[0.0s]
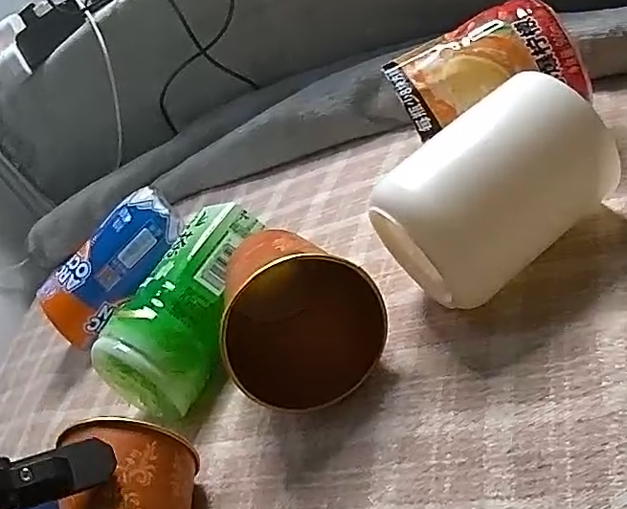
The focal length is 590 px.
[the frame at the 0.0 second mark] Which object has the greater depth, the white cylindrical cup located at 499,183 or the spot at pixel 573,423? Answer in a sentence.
The white cylindrical cup located at 499,183 is farther.

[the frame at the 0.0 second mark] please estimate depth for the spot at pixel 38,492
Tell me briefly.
7.8 inches or so.

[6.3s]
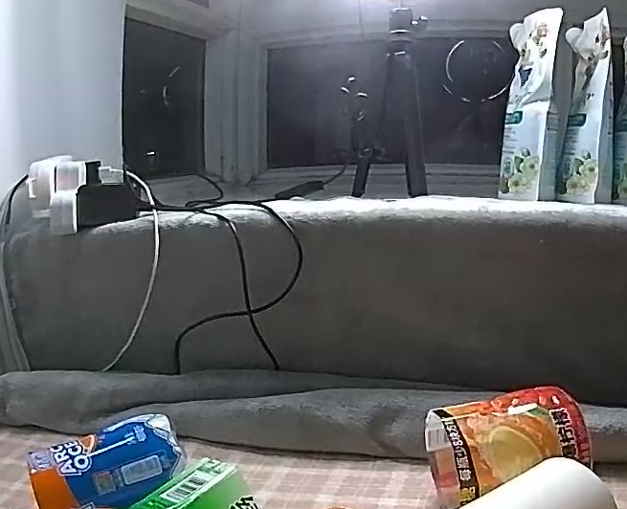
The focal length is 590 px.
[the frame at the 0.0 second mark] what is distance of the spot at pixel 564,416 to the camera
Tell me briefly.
Around 7.6 inches.

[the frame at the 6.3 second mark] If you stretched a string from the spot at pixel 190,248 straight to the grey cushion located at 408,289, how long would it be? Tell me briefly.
approx 8.3 inches

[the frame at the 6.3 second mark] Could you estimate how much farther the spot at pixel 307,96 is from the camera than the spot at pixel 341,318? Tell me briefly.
32.4 inches more distance.

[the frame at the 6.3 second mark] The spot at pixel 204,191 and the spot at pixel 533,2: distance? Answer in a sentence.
They're about 31.1 inches apart.

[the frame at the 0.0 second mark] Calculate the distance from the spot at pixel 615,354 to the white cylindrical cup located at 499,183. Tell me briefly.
Somewhere around 3.2 inches.

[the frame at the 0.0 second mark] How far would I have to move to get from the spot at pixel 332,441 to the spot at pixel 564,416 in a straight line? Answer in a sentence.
The distance is about 4.0 inches.

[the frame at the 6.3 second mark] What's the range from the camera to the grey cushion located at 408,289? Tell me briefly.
Looks like 19.6 inches.

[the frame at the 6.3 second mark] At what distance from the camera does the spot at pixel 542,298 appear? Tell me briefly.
18.2 inches.

